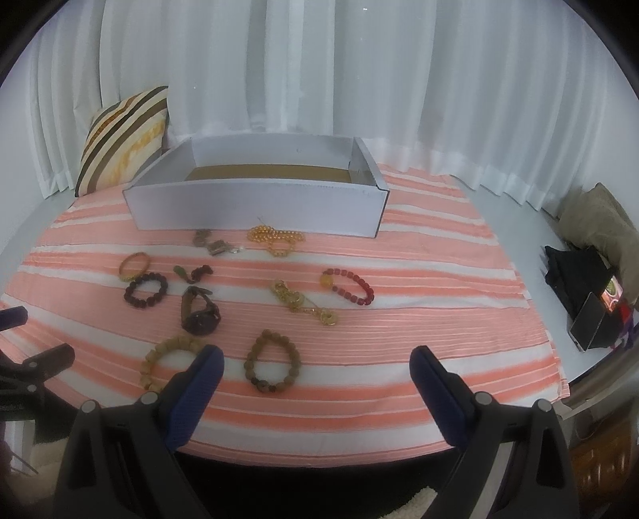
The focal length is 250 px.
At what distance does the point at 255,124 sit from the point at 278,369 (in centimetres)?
68.1

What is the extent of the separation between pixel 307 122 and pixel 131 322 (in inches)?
24.76

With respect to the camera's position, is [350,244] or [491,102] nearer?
[350,244]

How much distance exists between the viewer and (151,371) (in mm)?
231

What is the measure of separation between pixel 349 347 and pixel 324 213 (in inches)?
8.69

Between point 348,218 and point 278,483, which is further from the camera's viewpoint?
point 348,218

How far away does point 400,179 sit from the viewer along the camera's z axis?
0.631 metres

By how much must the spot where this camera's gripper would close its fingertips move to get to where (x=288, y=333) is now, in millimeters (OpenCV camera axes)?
(-34, 34, 163)

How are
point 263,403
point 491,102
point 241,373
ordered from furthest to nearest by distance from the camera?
point 491,102 → point 241,373 → point 263,403

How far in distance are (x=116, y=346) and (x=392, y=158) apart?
797 millimetres

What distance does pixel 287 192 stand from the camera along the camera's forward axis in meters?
0.367

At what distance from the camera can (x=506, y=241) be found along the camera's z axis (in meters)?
0.503

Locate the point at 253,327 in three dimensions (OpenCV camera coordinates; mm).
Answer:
(-78, 65, 292)

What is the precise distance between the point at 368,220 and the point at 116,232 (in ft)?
1.728

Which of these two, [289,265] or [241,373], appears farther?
[289,265]

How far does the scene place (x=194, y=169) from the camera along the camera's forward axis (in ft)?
1.951

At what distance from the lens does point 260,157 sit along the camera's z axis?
23.80 inches

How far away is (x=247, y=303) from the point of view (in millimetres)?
316

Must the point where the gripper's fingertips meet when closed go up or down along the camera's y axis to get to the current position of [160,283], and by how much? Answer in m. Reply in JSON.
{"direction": "up", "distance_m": 0.024}

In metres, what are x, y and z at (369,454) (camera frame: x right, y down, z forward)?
(0.054, 0.183, 0.197)

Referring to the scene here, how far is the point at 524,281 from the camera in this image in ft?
1.341

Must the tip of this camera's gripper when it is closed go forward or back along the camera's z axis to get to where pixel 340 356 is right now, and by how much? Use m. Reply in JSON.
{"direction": "forward", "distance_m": 0.146}

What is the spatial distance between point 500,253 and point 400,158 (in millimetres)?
397

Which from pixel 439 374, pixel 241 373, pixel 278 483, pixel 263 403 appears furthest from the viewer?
pixel 241 373

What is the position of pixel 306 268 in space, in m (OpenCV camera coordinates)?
(-0.014, -0.011, 0.369)

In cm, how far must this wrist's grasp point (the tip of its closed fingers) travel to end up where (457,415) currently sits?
8.2

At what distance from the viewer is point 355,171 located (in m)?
0.536
